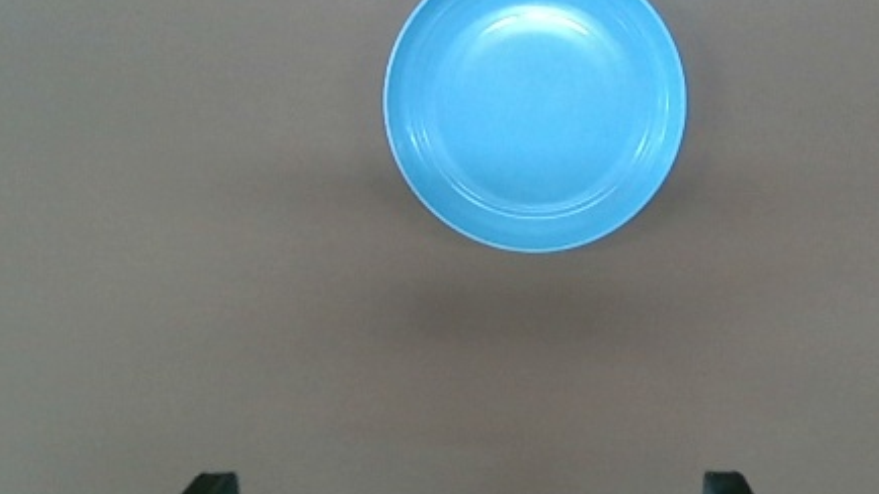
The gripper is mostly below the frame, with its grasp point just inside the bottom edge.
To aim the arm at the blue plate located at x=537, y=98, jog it 0.020 m to the right and 0.094 m up.
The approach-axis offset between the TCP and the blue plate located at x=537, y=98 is 0.376 m.
